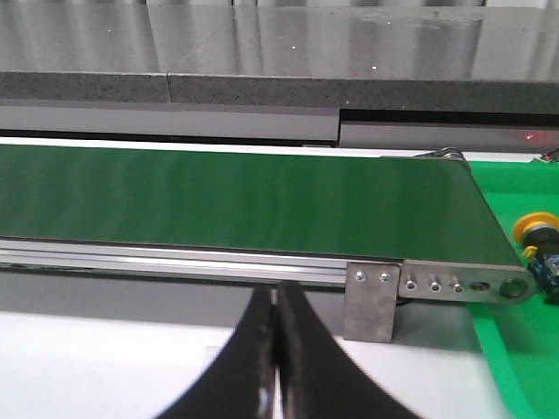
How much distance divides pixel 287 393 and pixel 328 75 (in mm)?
515

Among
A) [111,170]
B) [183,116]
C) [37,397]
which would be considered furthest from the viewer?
[183,116]

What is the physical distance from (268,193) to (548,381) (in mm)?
226

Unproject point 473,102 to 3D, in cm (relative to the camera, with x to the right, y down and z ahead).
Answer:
(23.0, -12.8, 53.9)

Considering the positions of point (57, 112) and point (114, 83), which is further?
point (57, 112)

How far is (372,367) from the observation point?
307 millimetres

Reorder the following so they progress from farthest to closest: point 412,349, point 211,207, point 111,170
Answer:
point 111,170 → point 211,207 → point 412,349

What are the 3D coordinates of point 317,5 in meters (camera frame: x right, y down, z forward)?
(0.091, -0.498, 1.090)

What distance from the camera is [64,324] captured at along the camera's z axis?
33.7cm

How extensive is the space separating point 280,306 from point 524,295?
0.243m

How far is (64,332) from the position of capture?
33.0 centimetres

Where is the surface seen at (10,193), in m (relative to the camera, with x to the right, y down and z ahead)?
(-0.216, -0.013, 0.361)

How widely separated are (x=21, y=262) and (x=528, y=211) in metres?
0.456

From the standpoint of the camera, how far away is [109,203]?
0.349 m

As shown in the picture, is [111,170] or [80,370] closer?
[80,370]

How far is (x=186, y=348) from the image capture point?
0.319 m

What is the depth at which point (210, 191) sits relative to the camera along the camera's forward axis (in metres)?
0.363

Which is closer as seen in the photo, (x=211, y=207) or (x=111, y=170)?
(x=211, y=207)

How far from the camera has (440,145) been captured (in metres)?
0.594

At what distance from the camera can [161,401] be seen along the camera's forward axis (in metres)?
0.285

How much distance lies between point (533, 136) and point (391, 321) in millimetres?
396

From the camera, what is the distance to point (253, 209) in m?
0.340

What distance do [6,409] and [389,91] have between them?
18.81 inches
